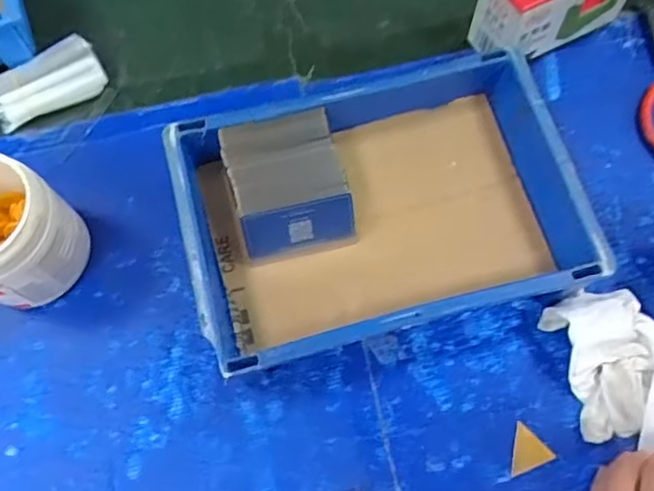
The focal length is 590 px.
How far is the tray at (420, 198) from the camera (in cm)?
48.9
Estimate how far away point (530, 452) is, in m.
0.454
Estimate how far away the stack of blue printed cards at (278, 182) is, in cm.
49.0
